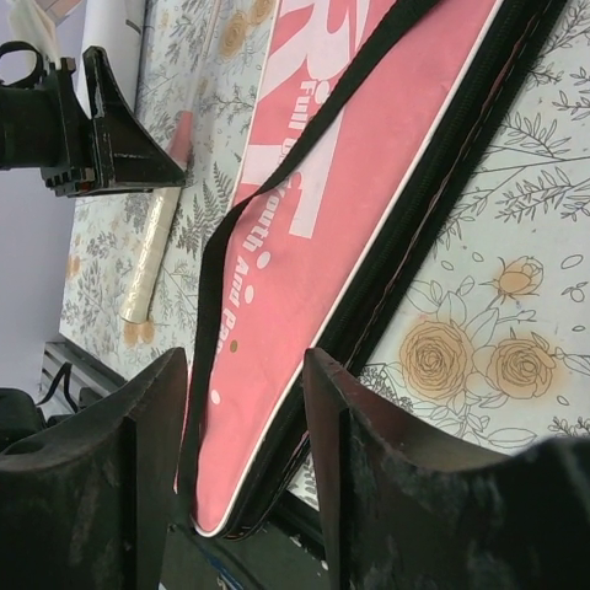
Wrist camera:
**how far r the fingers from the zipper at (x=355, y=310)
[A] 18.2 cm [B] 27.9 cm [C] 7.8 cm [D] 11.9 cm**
D

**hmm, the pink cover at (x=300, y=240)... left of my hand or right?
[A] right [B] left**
A

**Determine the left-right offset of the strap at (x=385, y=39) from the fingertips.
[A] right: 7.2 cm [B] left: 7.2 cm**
A

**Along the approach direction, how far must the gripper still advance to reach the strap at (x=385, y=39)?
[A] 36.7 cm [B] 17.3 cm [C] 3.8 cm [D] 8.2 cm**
B

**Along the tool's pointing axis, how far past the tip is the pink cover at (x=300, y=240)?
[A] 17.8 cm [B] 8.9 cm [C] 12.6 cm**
C

